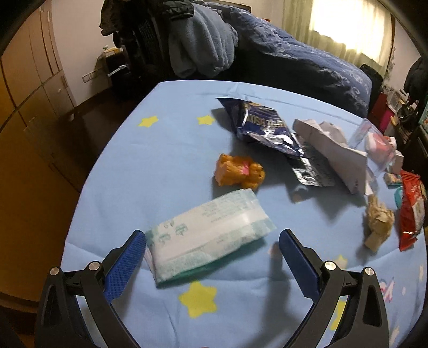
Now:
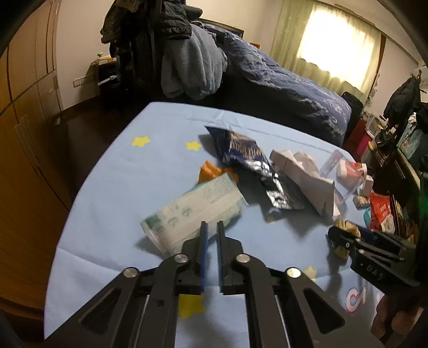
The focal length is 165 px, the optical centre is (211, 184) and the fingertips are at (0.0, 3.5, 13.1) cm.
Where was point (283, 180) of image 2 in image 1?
[309, 154]
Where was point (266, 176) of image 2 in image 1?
[289, 152]
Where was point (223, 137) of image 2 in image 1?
[237, 109]
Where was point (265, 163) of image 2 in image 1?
[287, 137]
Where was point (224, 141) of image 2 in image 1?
[239, 113]
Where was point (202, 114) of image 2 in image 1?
[215, 88]
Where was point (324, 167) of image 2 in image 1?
[352, 139]
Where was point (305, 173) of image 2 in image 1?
[335, 143]
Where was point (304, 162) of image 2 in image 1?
[331, 132]
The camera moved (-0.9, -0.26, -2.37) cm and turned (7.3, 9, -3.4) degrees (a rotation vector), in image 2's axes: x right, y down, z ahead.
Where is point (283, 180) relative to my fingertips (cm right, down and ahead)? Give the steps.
Same point in image 1: (309, 154)
Lens distortion: too large to triangulate
Depth ~ 20.1 cm
Right of the camera ~ 9.4 cm
Down from the camera ~ -0.5 cm
Offset = (right, down, depth) - fingertips = (9.4, -0.5, 20.1) - (0.0, 3.5, 13.1) = (9.4, -4.0, 7.0) cm
Is that point where the fingertips would close? no
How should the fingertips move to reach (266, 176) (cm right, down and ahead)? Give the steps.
Same point in image 1: (289, 152)
Lens distortion: small
With the camera's turn undone = (289, 152) rotated by (-7.3, -9, 3.4) degrees = (259, 178)
Parallax in x = 259 - 266 = -7 px, too small to triangulate
Depth ~ 18.6 cm
Right of the camera ~ 6.5 cm
Down from the camera ~ -0.9 cm
Offset = (right, down, depth) - fingertips = (6.5, -0.9, 18.6) - (0.0, 3.5, 13.1) = (6.5, -4.4, 5.5) cm
Is that point where the fingertips would close? no
